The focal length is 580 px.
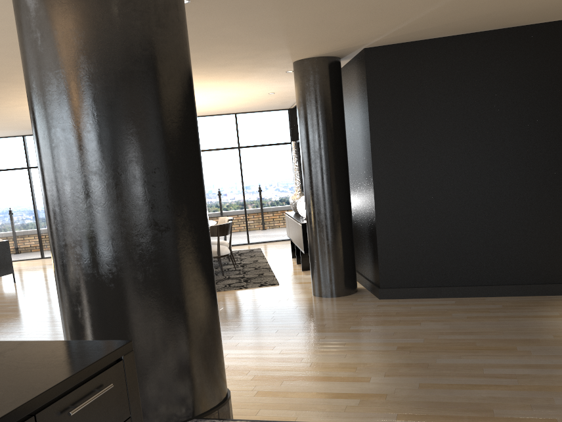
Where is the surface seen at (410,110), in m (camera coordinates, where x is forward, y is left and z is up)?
(6.20, -1.37, 1.06)

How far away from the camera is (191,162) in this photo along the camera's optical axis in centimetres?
325

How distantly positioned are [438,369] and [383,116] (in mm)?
3027

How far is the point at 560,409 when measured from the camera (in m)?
3.36

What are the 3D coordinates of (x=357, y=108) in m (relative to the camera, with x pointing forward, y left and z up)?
(6.80, -0.89, 1.18)

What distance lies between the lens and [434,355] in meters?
4.47

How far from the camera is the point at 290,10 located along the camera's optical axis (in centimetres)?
454

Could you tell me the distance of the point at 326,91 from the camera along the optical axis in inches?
260

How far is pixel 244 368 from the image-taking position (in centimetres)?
460

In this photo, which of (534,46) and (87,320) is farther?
(534,46)

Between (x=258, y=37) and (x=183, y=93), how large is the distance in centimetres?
233

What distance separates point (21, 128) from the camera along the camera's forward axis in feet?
37.5

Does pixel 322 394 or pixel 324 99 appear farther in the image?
pixel 324 99

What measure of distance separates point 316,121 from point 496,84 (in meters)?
1.93

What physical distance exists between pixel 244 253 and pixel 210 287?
7634mm

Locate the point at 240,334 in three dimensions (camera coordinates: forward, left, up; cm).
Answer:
(559, 39, -120)

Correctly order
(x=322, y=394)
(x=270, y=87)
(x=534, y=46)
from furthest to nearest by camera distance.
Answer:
(x=270, y=87), (x=534, y=46), (x=322, y=394)

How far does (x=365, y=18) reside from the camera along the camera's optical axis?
497cm

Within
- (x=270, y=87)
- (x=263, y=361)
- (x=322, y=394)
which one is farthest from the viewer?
(x=270, y=87)

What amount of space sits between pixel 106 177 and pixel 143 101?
1.43 feet

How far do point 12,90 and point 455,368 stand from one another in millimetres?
5867

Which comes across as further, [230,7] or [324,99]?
[324,99]

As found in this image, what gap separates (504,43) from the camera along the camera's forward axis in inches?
231
